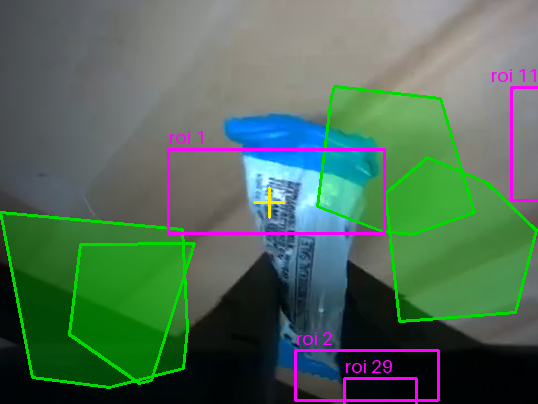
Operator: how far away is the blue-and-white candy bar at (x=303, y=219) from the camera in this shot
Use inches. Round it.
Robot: Approximately 3 inches.
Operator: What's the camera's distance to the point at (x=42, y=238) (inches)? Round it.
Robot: Approximately 4 inches.
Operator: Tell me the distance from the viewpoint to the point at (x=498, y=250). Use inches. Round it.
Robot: Approximately 4 inches.
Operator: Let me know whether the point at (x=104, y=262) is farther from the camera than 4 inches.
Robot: Yes.
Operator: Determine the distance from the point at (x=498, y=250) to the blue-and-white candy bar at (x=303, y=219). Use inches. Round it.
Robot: Approximately 3 inches.
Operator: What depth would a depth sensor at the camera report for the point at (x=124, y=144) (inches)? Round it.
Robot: Approximately 4 inches.
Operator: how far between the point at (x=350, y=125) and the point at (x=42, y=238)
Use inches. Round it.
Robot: Approximately 4 inches.
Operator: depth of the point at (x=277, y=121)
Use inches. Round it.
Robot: Approximately 3 inches.
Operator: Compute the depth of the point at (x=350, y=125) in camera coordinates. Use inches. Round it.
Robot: Approximately 3 inches.
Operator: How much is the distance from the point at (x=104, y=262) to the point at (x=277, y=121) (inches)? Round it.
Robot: Approximately 3 inches.
